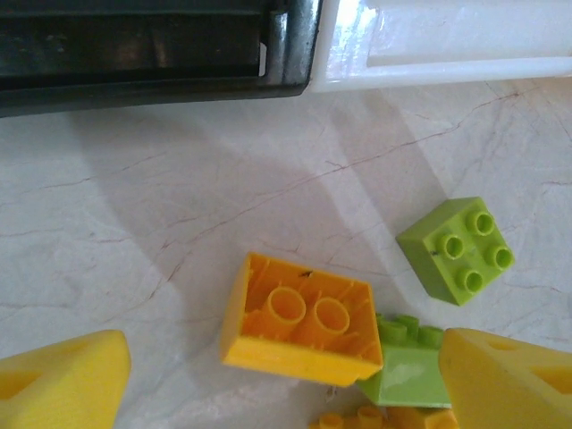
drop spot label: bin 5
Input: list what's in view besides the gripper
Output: toy bricks, a black container, a white container, a veined pale surface
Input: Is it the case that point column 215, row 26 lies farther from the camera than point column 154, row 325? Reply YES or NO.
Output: NO
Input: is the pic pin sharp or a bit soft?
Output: a bit soft
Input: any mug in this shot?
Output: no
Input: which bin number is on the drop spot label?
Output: bin 5
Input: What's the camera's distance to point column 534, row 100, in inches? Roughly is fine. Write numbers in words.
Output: Seven inches
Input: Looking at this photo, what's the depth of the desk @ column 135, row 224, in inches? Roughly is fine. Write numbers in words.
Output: Five inches
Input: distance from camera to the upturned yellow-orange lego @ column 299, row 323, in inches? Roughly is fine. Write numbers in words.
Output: Five inches
